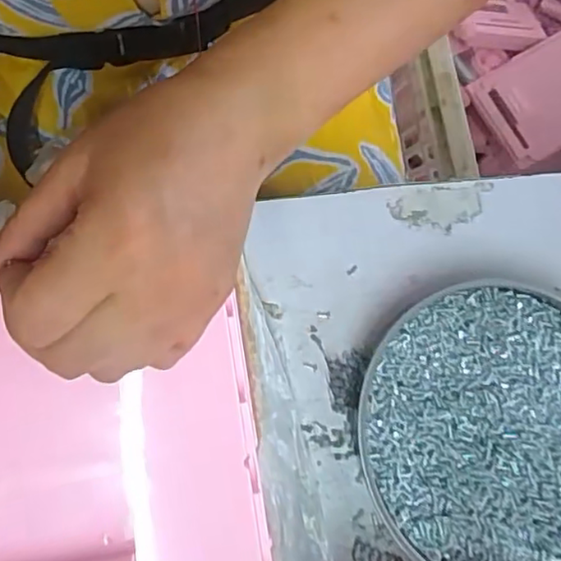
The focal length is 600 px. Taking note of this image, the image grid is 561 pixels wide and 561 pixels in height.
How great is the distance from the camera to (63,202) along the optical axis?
213 mm

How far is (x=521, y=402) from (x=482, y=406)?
0.02 metres

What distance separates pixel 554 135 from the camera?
79.7cm

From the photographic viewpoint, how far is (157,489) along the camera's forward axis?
255mm

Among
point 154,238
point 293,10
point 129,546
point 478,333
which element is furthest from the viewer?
point 478,333

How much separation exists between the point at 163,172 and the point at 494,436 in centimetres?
21.3

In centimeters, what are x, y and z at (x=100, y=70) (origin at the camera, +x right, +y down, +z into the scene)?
(-10.3, -12.1, 31.5)

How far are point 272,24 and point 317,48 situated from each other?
0.79 inches

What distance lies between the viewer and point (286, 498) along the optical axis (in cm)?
28.9

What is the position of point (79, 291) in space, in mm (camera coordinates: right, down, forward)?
(-64, 3, 186)

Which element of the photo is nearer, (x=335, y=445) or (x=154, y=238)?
(x=154, y=238)

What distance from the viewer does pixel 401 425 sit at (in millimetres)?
316

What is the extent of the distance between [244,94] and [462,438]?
201mm

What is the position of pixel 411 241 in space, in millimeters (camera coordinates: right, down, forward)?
(66, -25, 330)

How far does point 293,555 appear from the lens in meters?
0.28

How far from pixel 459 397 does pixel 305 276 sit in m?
0.09

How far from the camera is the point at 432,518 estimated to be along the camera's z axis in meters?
0.31

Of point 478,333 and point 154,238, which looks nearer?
point 154,238

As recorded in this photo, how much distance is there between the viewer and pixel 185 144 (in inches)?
7.86

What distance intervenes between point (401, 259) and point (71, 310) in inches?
7.48

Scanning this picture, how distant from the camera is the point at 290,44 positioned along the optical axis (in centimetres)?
21.3

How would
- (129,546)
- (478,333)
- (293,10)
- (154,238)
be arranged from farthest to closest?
(478,333)
(129,546)
(293,10)
(154,238)

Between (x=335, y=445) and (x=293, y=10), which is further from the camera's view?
(x=335, y=445)
